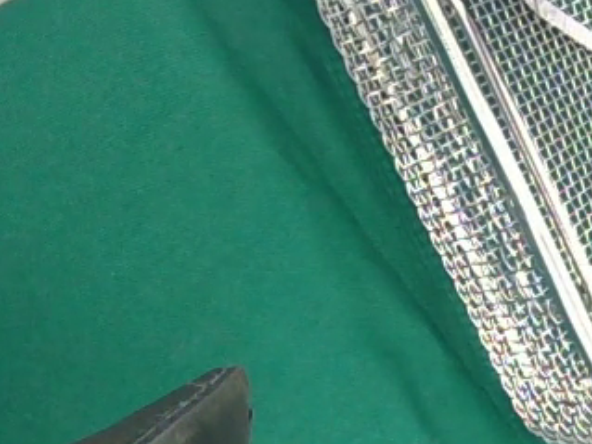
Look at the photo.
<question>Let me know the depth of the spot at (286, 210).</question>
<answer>~28 centimeters.</answer>
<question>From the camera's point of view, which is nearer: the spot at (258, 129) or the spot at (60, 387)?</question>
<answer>The spot at (60, 387).</answer>
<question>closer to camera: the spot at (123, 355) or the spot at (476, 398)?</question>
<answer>The spot at (123, 355).</answer>
